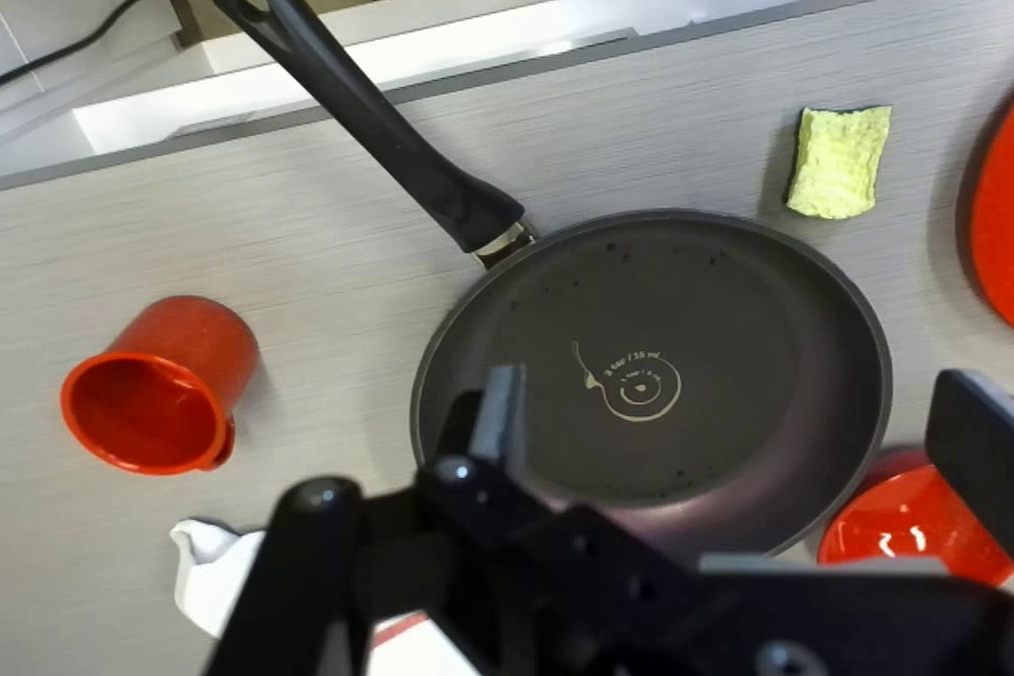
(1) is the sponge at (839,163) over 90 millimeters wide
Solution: no
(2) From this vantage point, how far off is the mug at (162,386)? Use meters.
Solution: 0.498 meters
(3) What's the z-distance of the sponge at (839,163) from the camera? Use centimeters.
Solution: 44.5 centimeters
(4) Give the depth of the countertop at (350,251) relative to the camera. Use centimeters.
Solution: 47.9 centimeters
